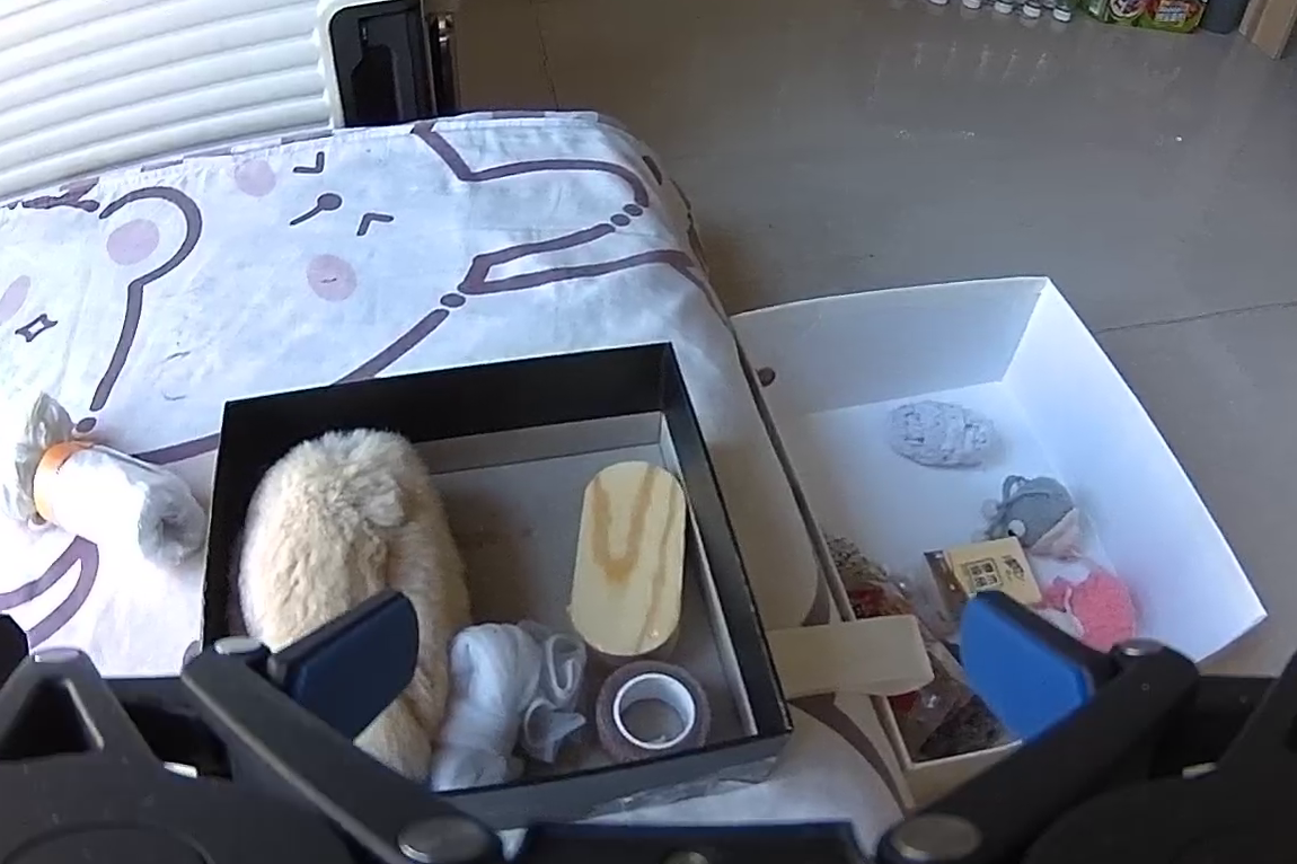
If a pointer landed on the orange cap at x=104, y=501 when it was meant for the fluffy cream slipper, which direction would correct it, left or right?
right
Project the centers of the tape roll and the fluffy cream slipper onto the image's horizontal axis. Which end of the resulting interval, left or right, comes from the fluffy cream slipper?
left
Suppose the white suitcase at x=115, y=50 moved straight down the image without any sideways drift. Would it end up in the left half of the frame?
yes
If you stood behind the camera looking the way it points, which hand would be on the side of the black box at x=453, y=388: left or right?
left
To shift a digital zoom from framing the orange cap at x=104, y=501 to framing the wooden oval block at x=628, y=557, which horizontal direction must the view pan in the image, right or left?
right
